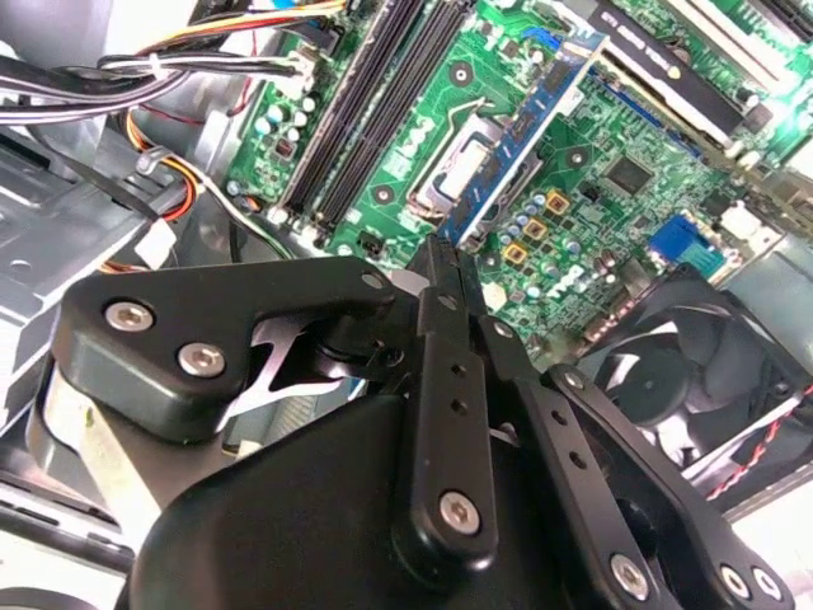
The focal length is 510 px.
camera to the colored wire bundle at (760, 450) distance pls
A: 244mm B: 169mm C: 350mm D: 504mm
B
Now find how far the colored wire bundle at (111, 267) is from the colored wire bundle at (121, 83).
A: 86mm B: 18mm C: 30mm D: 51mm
A
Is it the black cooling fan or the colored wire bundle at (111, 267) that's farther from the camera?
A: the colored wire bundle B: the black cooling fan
A
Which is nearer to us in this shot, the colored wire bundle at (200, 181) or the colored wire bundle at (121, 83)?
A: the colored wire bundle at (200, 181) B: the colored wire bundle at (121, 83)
B
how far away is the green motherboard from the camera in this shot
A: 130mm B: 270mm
B
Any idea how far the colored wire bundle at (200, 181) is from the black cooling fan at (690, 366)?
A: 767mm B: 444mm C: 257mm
C
